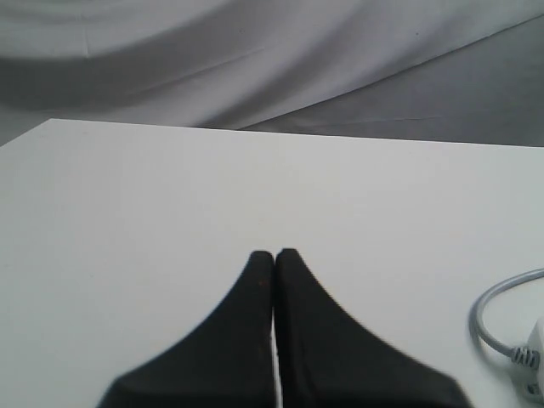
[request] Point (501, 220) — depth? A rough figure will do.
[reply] About 48 cm
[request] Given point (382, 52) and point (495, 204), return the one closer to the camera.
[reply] Point (495, 204)
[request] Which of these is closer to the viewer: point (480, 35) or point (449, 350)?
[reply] Point (449, 350)
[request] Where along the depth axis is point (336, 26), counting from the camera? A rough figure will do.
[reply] About 107 cm
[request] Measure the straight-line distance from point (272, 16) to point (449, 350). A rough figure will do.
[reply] About 94 cm
